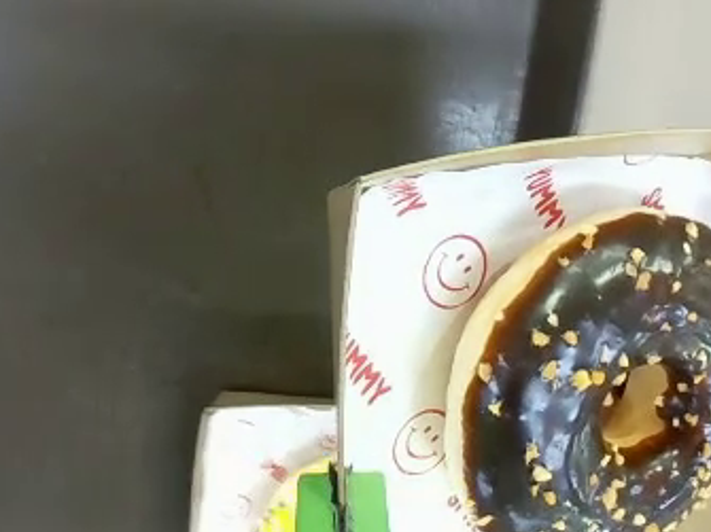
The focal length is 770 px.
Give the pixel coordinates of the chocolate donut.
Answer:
[612, 384]

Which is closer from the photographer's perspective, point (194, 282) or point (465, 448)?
point (465, 448)

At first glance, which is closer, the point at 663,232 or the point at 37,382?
the point at 663,232

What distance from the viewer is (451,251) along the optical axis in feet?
0.523

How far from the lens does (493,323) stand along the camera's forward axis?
158 millimetres

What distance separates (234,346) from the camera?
33.6cm

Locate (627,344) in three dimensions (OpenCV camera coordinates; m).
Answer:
(0.058, 0.017, 0.157)

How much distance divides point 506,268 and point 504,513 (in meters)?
0.055

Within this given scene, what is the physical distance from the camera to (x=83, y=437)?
33.6 cm

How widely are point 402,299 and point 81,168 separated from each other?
0.634 ft

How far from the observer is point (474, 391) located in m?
0.159

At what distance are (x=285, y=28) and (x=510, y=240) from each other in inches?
6.84

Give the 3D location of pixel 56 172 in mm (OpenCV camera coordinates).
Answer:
(-123, -39, 299)

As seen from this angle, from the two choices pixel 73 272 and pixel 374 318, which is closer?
pixel 374 318

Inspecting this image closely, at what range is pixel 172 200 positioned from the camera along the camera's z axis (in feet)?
1.024

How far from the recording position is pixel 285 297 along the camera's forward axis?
333mm

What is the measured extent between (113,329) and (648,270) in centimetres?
23.7

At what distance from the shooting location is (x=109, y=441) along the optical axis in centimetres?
33.9
